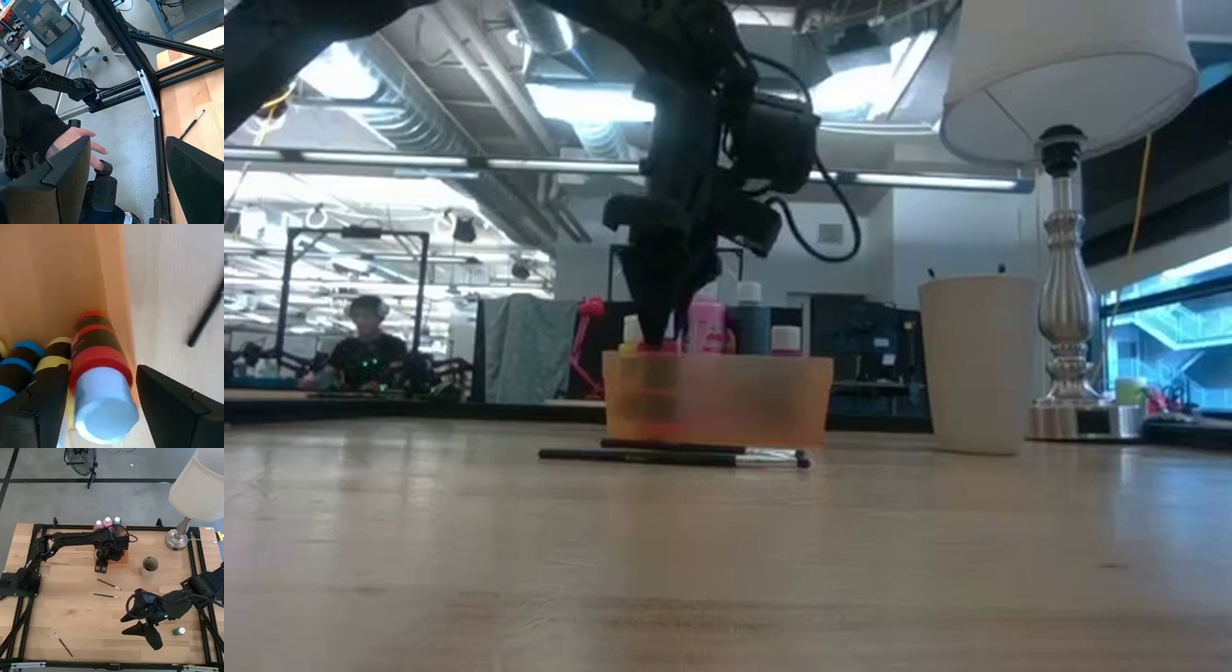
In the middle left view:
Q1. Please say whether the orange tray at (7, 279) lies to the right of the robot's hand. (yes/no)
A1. no

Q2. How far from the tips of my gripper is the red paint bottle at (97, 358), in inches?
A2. Roughly 0.7 inches.

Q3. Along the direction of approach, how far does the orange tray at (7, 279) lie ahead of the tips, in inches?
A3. 2.7 inches forward.

